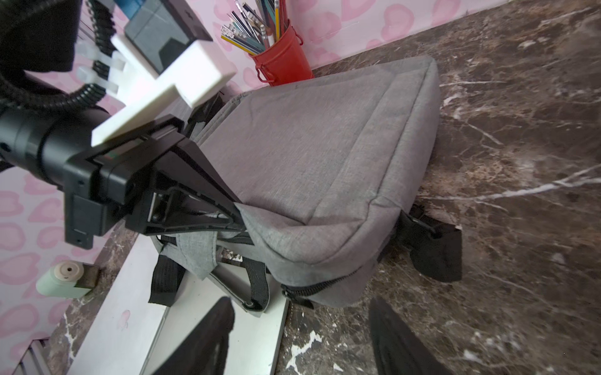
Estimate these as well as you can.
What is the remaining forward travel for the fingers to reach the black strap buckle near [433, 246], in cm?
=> 5.6 centimeters
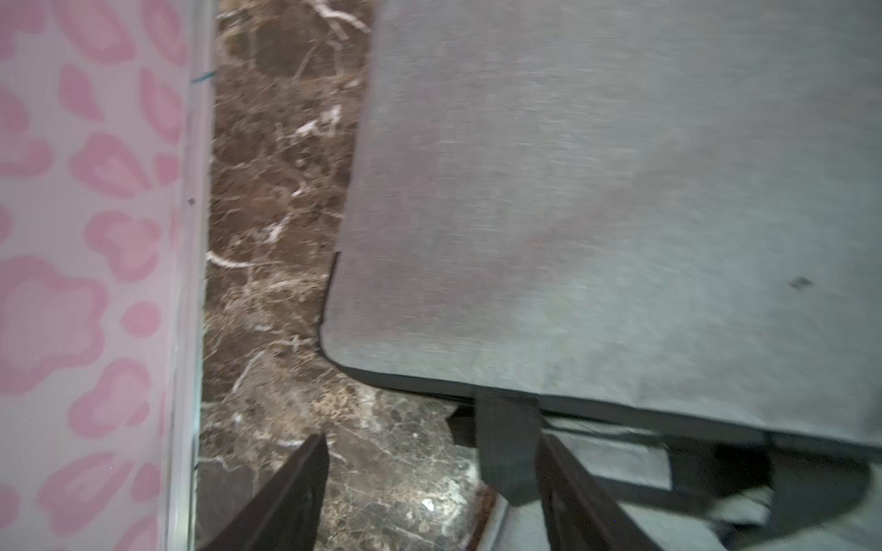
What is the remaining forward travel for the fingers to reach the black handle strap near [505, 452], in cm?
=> 4.0 centimeters
